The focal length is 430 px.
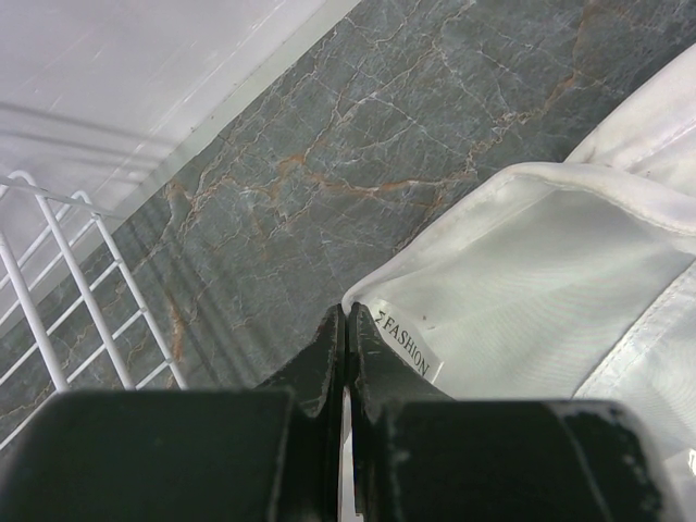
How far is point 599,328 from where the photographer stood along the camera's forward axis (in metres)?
0.141

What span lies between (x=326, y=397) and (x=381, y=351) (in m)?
0.030

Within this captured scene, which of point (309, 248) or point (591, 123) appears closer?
point (591, 123)

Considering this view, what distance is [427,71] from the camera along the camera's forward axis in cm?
18.1

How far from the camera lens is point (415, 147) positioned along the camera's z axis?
18.1cm

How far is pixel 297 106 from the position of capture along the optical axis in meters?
0.203

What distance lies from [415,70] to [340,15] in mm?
49

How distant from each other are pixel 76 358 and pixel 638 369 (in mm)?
277

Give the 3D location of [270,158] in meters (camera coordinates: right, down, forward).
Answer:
(-0.041, -0.051, 0.207)

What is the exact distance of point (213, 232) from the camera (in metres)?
0.217

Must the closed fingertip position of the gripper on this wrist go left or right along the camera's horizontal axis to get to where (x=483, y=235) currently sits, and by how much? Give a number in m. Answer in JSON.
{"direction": "right", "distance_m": 0.047}

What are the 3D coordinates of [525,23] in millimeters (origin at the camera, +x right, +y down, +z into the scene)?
(68, -95, 168)

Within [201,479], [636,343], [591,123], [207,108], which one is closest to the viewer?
[201,479]

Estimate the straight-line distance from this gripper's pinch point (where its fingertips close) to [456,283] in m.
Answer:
0.040

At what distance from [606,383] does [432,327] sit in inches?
2.36

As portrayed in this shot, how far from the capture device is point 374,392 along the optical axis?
0.254 ft

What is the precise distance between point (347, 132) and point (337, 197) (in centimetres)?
3.0

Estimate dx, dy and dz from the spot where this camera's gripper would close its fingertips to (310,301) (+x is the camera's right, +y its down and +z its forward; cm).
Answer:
(-1.8, -0.1, 4.7)

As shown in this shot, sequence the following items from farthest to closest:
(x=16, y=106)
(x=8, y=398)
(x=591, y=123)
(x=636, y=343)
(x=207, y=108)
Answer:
(x=8, y=398) > (x=207, y=108) > (x=16, y=106) > (x=591, y=123) > (x=636, y=343)

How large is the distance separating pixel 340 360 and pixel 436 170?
10.7 cm

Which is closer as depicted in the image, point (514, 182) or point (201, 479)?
point (201, 479)

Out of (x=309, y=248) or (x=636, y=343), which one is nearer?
(x=636, y=343)

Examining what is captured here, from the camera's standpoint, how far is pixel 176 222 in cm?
22.5

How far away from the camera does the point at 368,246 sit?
187 mm

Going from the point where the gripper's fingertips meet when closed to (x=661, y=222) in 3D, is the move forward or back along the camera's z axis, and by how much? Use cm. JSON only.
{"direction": "back", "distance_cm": 2.5}

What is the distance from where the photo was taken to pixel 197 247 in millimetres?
220

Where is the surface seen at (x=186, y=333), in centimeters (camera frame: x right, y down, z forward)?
(-8.7, 3.7, 22.0)
